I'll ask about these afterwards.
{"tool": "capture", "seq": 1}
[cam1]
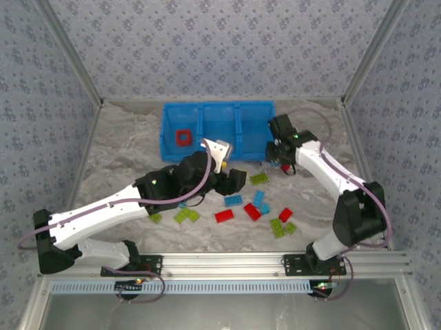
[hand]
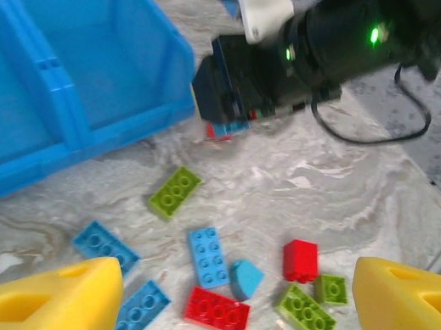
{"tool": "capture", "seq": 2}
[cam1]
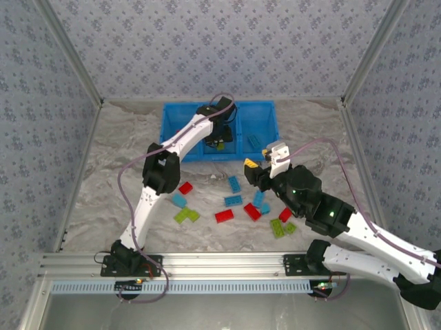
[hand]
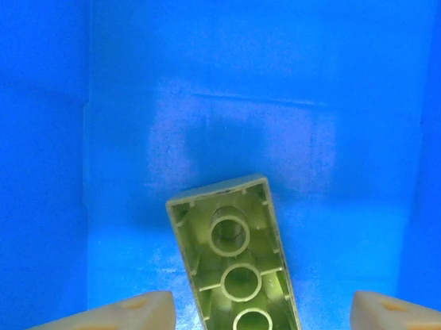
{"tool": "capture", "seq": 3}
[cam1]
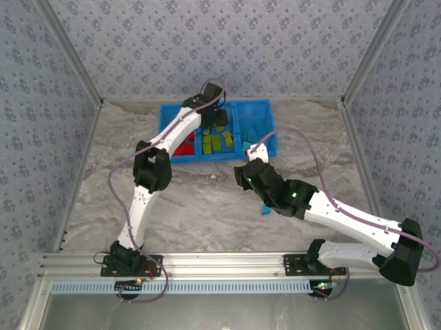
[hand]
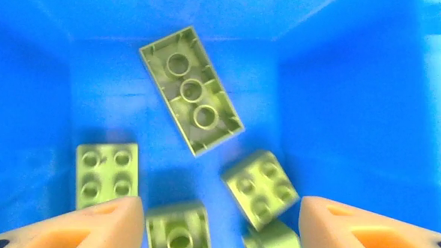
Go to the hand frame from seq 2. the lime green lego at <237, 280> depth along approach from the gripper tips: 0.010 m
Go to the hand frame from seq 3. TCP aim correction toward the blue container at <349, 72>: right: 0.059 m, up: 0.026 m
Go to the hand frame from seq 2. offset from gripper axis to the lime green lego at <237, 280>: left: 0.008 m, up: 0.001 m
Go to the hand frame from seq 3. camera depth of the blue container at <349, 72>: 0.136 m
